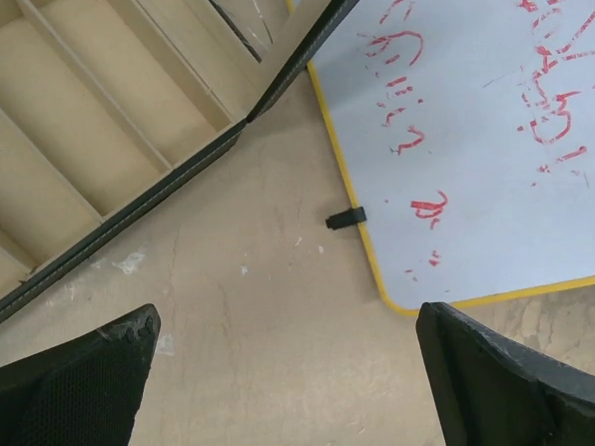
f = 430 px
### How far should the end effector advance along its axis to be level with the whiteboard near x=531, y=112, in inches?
I'd say 7.2 inches.

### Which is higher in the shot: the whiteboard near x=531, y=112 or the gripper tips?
In the shot, the whiteboard near x=531, y=112 appears higher than the gripper tips.

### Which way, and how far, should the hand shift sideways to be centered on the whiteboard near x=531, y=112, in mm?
Approximately 156 millimeters to the right.

